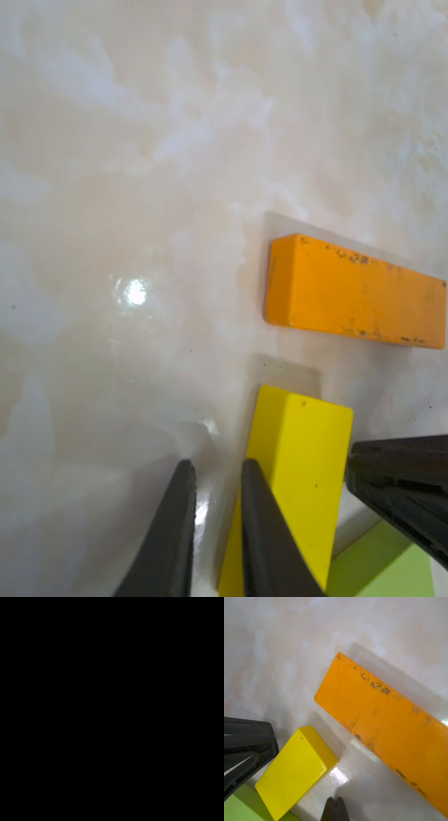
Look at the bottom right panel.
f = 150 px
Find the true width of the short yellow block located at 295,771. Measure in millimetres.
Around 30 mm.

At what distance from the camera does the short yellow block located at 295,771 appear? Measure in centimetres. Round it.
Around 9 cm.

